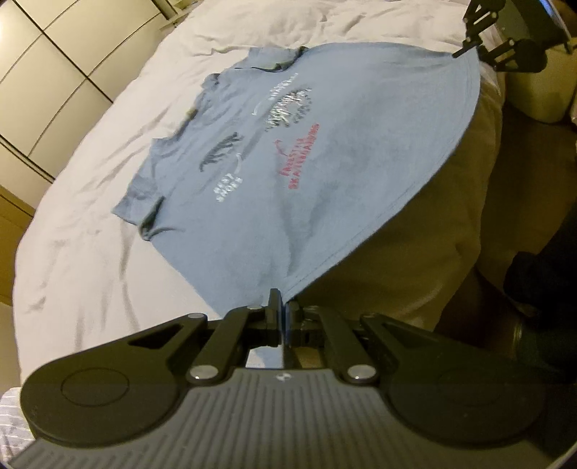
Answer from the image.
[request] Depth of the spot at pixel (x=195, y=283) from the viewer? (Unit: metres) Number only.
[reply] 0.261
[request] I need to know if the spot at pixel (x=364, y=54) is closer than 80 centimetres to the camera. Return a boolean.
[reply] True
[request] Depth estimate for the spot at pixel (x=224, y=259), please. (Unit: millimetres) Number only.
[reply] 260
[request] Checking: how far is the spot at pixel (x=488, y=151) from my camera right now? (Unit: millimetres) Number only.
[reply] 256
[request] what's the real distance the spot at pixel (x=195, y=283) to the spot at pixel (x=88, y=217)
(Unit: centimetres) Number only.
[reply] 44.5
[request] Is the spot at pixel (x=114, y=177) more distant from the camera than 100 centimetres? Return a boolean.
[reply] False
